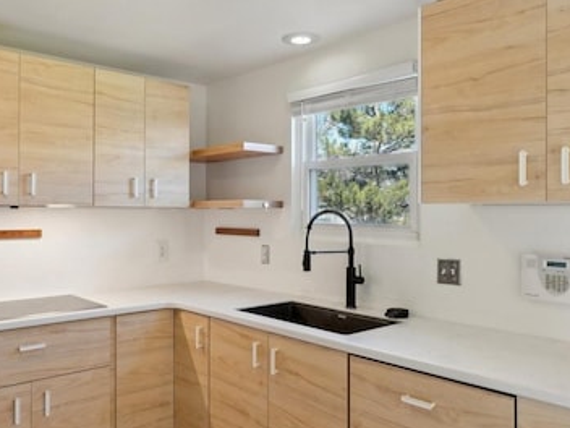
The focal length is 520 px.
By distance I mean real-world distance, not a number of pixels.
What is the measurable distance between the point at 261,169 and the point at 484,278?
165 centimetres

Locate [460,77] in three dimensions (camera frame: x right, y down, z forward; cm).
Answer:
(65, -51, 196)

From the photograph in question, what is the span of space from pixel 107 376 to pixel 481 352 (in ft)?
6.02

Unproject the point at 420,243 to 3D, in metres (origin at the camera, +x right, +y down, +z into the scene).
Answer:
(0.64, 0.14, 2.50)

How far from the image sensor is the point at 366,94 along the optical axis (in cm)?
278

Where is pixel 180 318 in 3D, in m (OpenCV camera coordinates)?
(-0.58, 0.58, 2.89)

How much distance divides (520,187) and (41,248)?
2.58 m

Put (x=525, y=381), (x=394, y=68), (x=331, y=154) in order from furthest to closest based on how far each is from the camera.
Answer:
(x=331, y=154), (x=394, y=68), (x=525, y=381)

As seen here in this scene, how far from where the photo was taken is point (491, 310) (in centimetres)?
223

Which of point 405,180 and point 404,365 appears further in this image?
point 405,180

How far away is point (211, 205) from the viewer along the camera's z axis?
10.8ft

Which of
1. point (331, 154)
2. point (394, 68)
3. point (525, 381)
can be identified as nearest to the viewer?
point (525, 381)

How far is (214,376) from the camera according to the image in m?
2.64

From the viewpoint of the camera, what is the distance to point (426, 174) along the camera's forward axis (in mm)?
2040

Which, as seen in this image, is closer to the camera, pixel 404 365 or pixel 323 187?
pixel 404 365

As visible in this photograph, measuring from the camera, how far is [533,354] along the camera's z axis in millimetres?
1831

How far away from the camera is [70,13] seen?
8.20 ft

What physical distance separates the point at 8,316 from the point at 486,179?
2.22 m

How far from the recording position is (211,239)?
376 centimetres

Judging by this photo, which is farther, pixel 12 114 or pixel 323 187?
pixel 323 187

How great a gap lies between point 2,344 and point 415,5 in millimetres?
2436

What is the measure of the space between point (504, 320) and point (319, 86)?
1592 millimetres

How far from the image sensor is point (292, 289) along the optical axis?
312 centimetres
